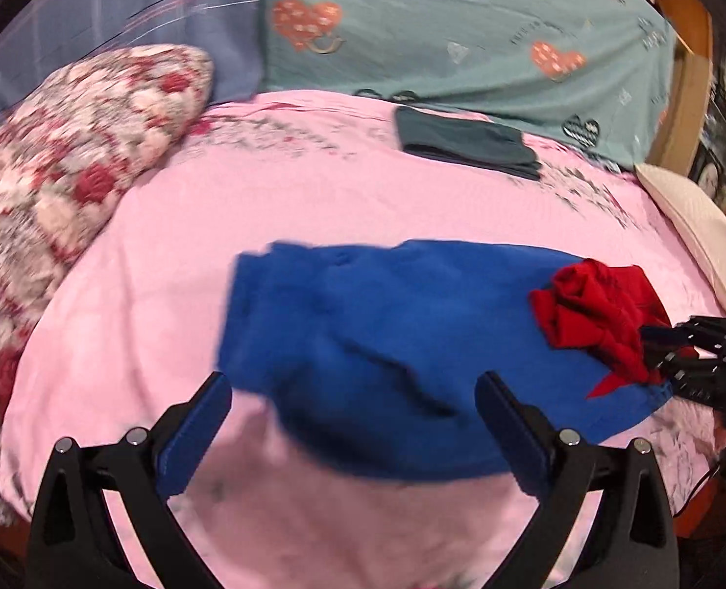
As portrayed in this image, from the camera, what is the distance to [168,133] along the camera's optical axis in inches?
14.62

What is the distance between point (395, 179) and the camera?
1.216ft

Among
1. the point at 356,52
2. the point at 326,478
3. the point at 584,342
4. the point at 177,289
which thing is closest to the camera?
the point at 326,478

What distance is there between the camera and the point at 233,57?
0.451 m

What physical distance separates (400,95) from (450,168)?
29.6cm

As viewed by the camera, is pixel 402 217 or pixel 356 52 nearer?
pixel 402 217

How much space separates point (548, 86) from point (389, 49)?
41.0cm

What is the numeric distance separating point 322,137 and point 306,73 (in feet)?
0.895

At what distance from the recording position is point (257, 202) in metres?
0.313

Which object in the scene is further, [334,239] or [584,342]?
[334,239]

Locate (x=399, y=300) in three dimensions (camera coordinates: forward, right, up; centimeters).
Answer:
(19.8, 2.4, -0.4)

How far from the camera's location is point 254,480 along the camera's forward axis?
0.128 m

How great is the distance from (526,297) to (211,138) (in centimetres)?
52.9

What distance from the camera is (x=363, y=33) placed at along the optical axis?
0.462 metres

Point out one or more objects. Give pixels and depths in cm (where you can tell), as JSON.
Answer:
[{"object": "blue pants", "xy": [376, 350], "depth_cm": 17.0}, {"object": "floral pillow", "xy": [68, 154]}, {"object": "teal pillow", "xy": [474, 41]}, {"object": "bunched red garment", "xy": [592, 315], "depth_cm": 19.0}, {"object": "folded dark garment", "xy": [465, 142], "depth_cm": 45.1}, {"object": "pink bedsheet", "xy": [303, 208], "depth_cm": 31.1}]

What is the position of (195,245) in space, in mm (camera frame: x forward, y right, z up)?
(255, -161, 47)

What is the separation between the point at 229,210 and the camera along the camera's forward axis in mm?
300

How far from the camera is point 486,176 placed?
16.26 inches
